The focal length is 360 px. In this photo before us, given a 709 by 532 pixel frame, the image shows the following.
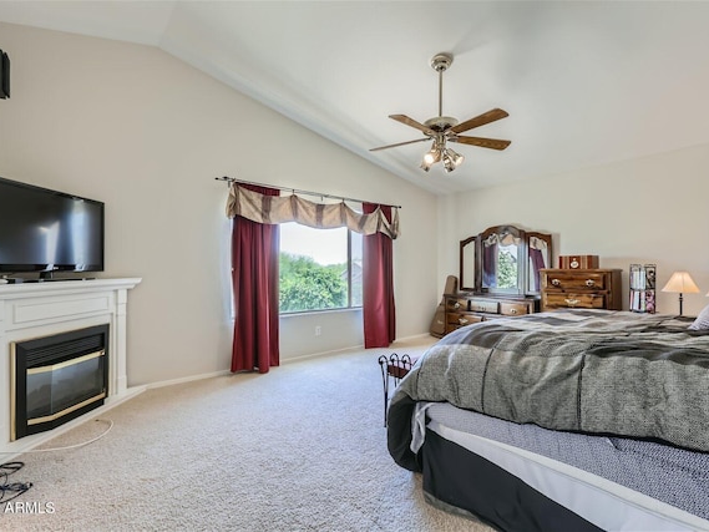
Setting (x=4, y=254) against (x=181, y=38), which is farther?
(x=181, y=38)

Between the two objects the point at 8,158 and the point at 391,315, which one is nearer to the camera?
the point at 8,158

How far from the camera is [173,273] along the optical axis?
11.8 feet

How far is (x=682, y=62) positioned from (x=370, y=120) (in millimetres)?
2677

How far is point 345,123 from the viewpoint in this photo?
426 centimetres

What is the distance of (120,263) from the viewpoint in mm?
3296

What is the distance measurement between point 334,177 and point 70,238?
2.90m

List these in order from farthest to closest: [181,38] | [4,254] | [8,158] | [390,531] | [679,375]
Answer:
[181,38], [8,158], [4,254], [390,531], [679,375]

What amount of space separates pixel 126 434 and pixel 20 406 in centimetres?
64

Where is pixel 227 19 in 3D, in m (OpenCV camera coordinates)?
(-1.07, -2.08, 3.04)

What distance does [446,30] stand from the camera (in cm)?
264

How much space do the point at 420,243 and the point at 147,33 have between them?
13.9 feet

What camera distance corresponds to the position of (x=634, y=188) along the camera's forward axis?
3.90 meters

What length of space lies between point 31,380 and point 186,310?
1353 mm

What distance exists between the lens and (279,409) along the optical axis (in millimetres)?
2925

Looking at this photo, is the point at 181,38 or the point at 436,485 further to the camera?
the point at 181,38

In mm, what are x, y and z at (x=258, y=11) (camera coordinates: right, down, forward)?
(-764, -2034, 2879)

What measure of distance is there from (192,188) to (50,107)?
1.20 meters

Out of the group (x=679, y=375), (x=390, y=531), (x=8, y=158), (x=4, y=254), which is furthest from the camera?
(x=8, y=158)

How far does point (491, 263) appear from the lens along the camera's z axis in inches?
205

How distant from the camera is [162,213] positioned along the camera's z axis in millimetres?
3529

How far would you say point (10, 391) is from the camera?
229 cm

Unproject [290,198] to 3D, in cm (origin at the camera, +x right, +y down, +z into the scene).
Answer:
(-74, -79, 423)
